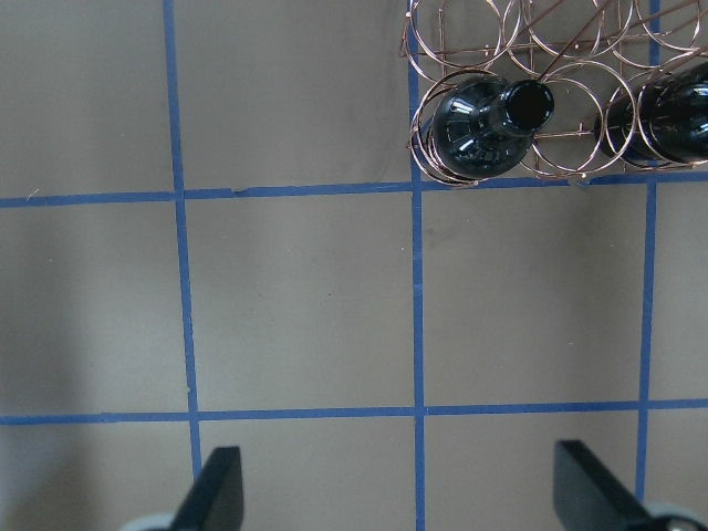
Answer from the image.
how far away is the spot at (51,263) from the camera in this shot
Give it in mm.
I'd estimate 541 millimeters.

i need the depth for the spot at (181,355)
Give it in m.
Close to 0.550 meters.

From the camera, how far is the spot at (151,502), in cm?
Around 57.0 centimeters.

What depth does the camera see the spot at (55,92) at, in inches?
Approximately 20.5 inches.

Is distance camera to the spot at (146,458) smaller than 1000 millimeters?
Yes.

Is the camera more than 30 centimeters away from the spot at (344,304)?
Yes.

